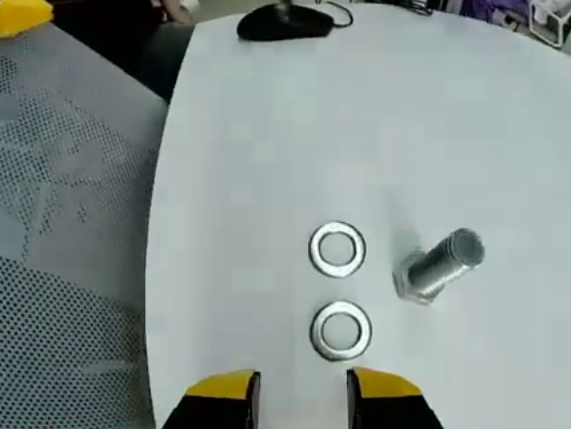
Q: Which is the more distant of pixel column 486, row 393 and pixel column 119, row 100?
A: pixel column 119, row 100
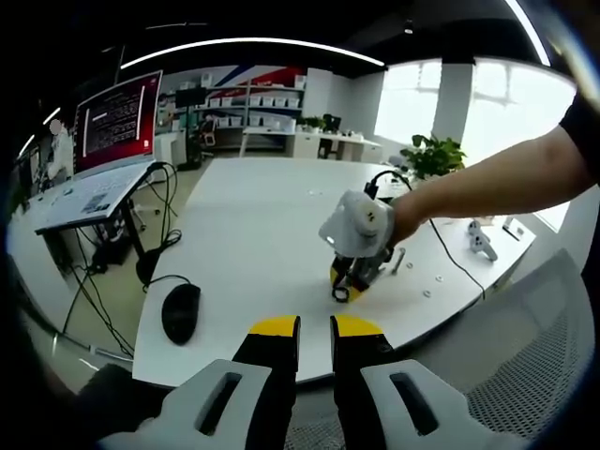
Q: Which is the more distant of pixel column 424, row 234 and pixel column 308, row 246?
A: pixel column 424, row 234
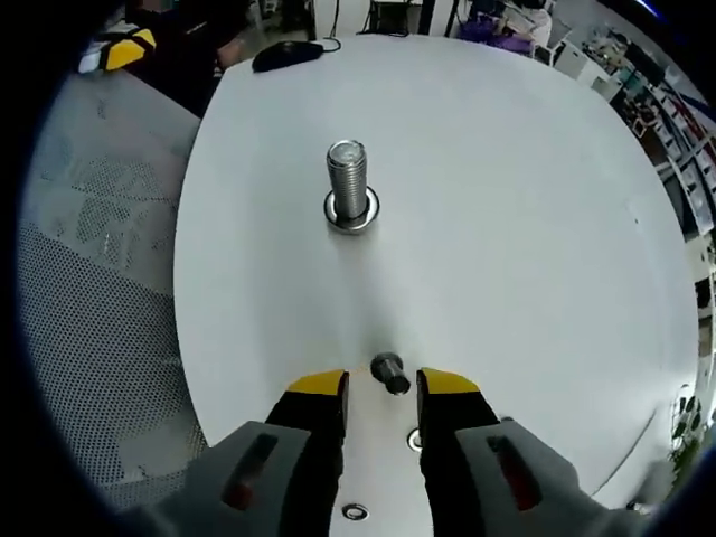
Q: Which is the more distant of pixel column 510, row 179 and pixel column 251, row 389?
A: pixel column 510, row 179
